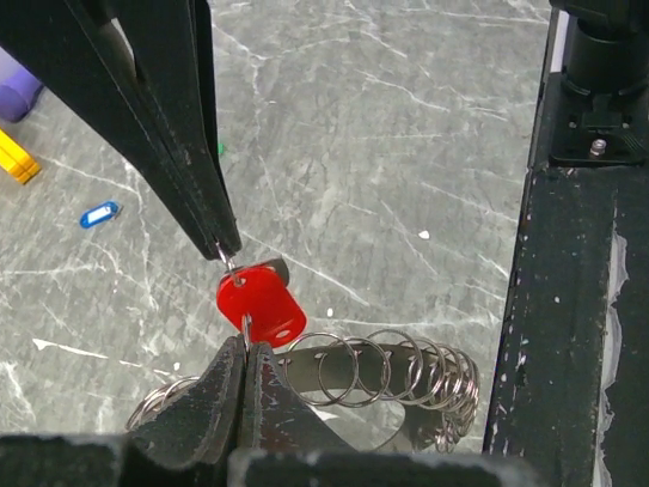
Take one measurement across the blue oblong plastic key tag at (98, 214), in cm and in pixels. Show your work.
Physical size ≈ 4.9 cm
Endpoints: (80, 224), (118, 205)
Apparent size = √((118 − 80)² + (224 − 205)²) = 42 px
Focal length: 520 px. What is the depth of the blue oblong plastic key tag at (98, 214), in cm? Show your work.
Depth = focal length × physical size ÷ apparent size = 520 × 4.9 ÷ 42 = 60.7 cm
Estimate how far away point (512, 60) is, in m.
0.52
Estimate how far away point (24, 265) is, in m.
0.59
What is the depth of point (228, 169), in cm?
56.4
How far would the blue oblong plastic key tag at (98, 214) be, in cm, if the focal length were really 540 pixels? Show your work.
Depth = focal length × physical size ÷ apparent size = 540 × 4.9 ÷ 42 = 63.0 cm
